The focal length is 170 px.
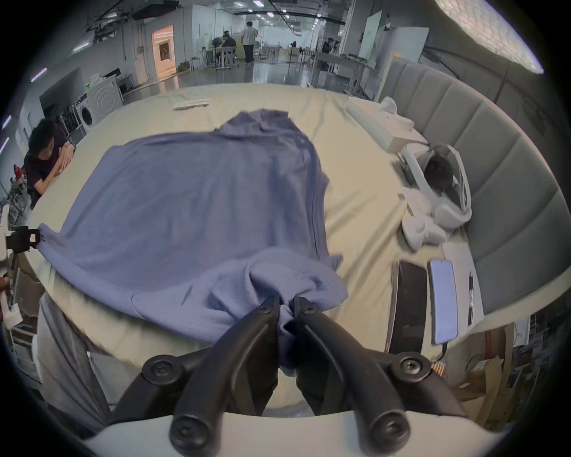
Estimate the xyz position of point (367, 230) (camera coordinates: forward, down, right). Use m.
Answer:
(0.264, 0.002, 0.139)

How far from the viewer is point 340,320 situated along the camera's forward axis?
0.617 feet

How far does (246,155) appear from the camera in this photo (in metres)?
0.33

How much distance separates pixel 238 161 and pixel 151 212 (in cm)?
19.5

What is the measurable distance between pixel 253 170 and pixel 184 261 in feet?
0.66

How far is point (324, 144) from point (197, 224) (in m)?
0.34

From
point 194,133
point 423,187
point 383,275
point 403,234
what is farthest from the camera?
point 194,133

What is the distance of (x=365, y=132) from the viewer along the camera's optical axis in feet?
1.51

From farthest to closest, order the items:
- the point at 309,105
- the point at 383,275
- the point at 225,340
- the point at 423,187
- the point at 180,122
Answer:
1. the point at 309,105
2. the point at 180,122
3. the point at 423,187
4. the point at 383,275
5. the point at 225,340

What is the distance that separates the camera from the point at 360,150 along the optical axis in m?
0.40

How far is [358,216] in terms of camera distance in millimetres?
277

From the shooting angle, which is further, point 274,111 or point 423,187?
point 274,111

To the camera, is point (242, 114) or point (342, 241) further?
point (242, 114)

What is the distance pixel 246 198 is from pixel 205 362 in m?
0.25

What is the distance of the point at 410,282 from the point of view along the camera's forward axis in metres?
0.22

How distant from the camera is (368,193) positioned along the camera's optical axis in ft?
1.02

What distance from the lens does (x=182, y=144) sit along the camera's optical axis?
33.8cm

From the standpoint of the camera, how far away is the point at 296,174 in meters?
0.31

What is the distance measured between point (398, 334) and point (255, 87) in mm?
1002

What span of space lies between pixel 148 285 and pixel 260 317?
8.08 inches

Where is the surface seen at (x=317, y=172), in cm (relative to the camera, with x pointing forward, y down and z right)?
(30.4, -10.6, 6.0)

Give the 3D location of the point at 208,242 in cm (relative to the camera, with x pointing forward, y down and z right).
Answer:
(22.7, 1.9, -10.9)

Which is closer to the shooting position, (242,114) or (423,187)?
(423,187)
